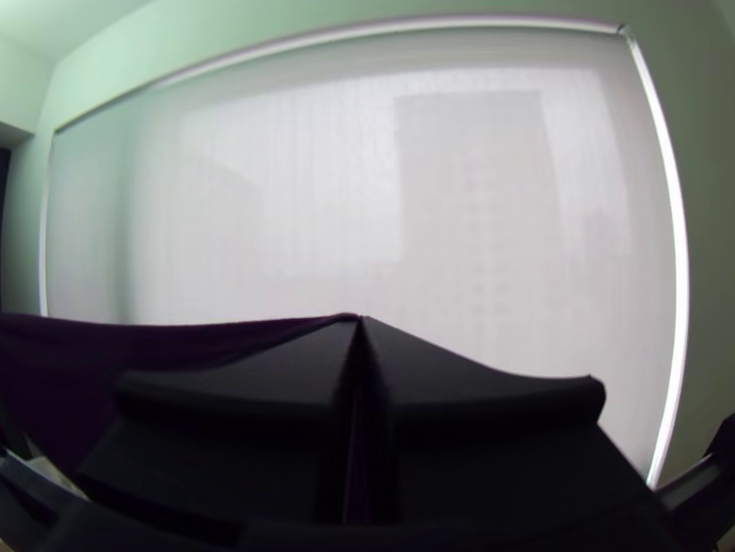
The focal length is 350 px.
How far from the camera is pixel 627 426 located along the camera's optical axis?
585 mm

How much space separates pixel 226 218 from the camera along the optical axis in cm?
71.3

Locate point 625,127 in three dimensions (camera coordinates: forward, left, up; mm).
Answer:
(555, -563, 300)

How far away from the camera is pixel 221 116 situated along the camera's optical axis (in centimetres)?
70.6

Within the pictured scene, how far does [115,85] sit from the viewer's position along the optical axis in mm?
756

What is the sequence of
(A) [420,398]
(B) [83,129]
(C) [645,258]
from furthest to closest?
(B) [83,129]
(C) [645,258]
(A) [420,398]

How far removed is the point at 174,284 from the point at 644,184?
3.573 feet

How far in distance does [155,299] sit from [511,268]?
81.0cm

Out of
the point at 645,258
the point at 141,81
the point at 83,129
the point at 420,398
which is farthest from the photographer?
the point at 83,129

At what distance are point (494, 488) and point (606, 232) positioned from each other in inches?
28.52

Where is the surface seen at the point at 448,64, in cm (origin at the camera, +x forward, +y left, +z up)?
(61.5, -17.1, 43.0)

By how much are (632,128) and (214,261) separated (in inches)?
38.35

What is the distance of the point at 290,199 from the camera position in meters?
0.69

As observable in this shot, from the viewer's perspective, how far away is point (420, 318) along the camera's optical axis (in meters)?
0.65

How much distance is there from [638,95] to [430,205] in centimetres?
58.0

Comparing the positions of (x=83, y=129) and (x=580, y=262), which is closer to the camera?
(x=580, y=262)

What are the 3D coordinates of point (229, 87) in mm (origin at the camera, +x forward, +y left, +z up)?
(700, 332, 441)

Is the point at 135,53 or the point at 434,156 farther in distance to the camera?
the point at 135,53

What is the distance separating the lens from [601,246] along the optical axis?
1.916 ft

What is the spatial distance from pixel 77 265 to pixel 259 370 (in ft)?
3.84

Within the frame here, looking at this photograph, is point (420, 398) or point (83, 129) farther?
point (83, 129)

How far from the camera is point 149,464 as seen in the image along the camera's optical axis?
0.03 meters

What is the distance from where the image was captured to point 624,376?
0.58 metres
